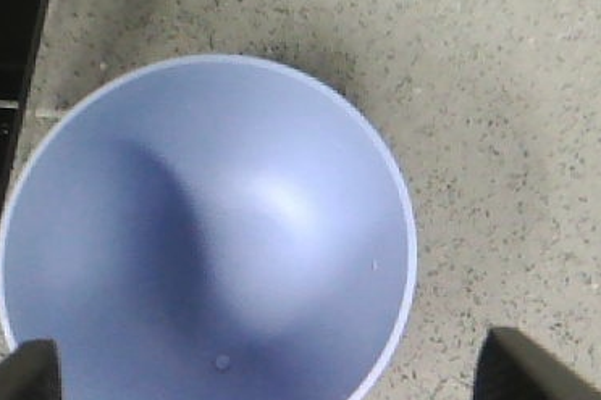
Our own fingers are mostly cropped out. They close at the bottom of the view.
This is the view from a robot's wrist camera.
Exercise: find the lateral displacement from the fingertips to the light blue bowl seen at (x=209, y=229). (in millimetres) 26 millimetres to the left
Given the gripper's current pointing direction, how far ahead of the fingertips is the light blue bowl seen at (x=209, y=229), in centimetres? Around 22 centimetres
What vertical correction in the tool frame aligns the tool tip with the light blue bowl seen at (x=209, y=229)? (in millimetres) 72 millimetres down
